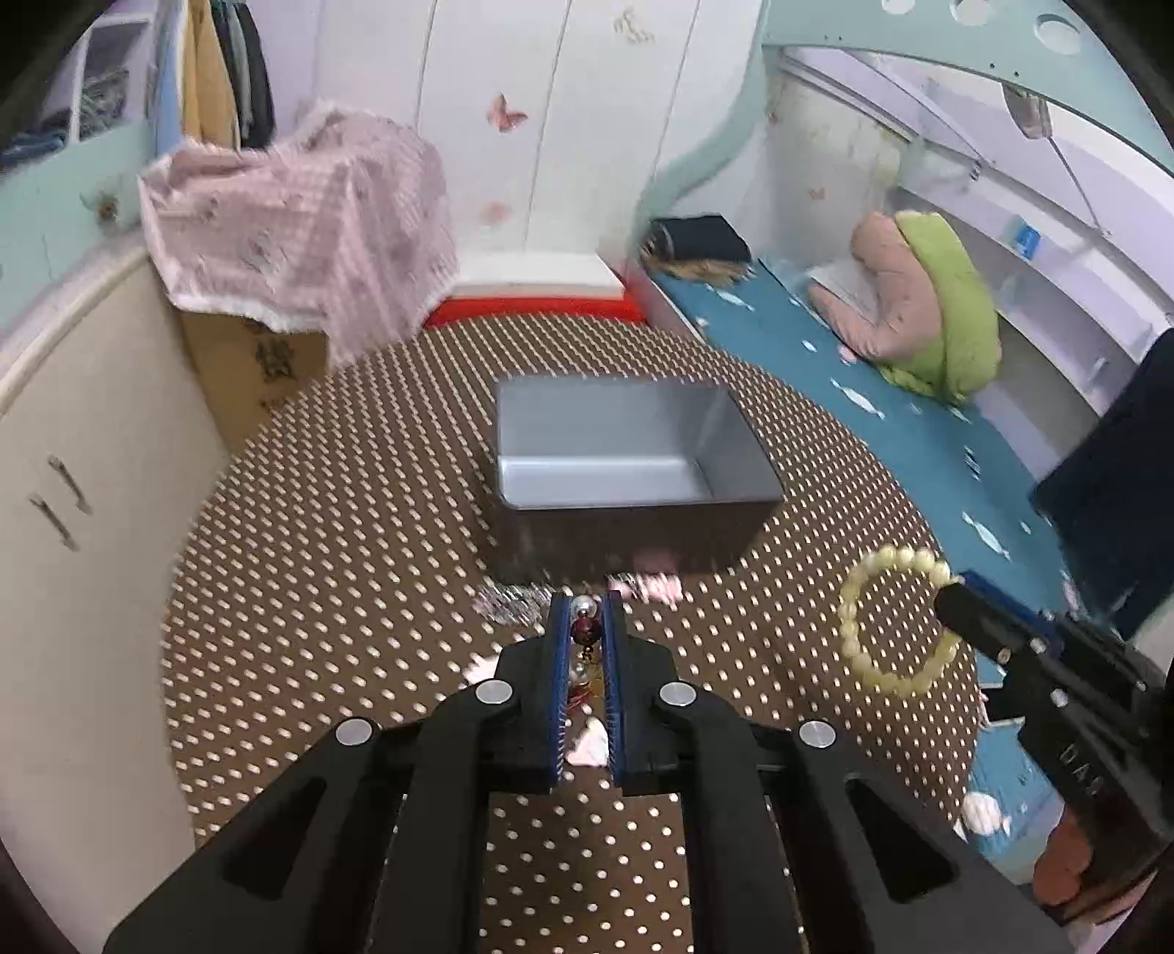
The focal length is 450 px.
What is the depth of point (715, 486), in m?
0.30
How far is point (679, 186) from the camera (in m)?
1.34
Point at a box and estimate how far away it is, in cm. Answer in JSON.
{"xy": [613, 475], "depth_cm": 30.4}
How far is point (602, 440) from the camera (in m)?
0.30
